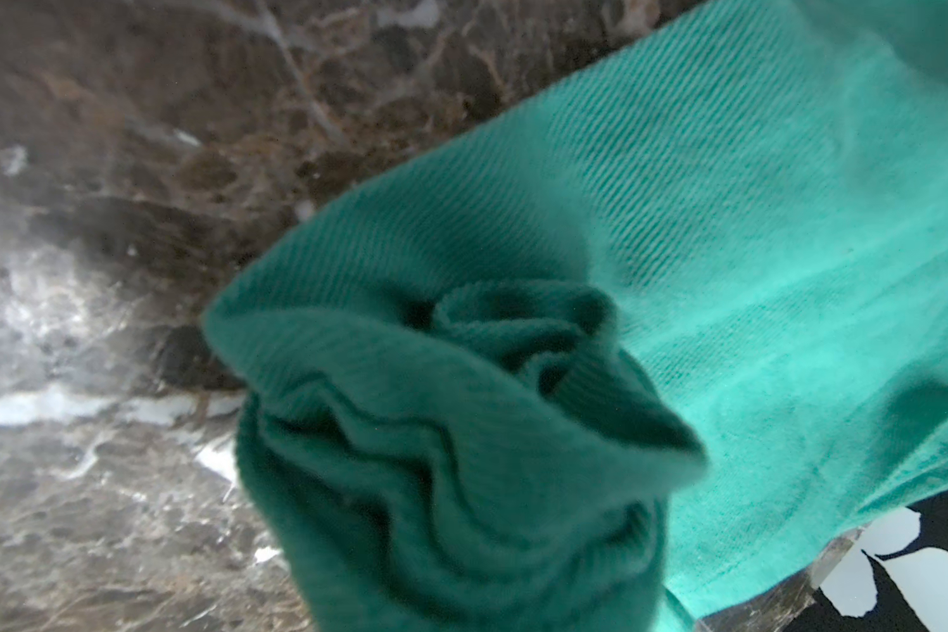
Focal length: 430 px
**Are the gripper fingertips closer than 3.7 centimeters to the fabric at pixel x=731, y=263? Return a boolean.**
False

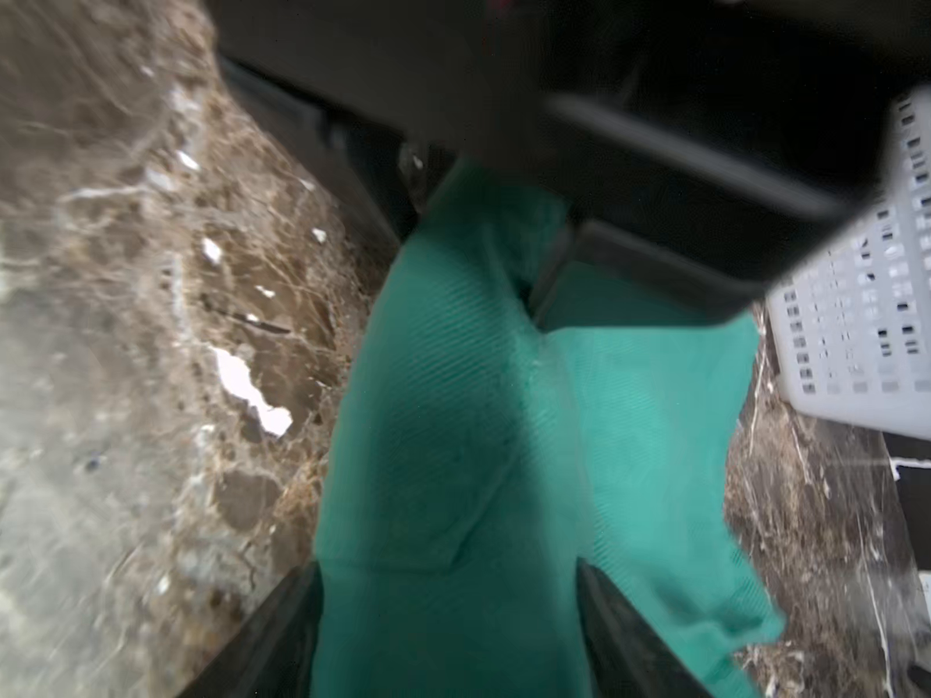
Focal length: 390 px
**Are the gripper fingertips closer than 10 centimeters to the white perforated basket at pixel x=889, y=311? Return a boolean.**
False

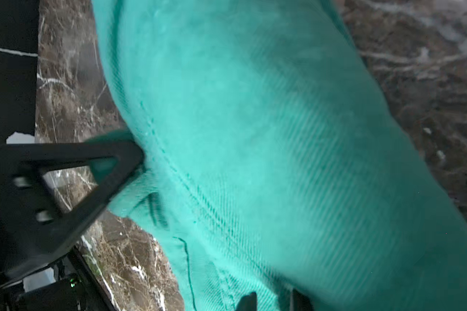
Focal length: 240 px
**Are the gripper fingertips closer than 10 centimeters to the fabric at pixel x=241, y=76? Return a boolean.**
True

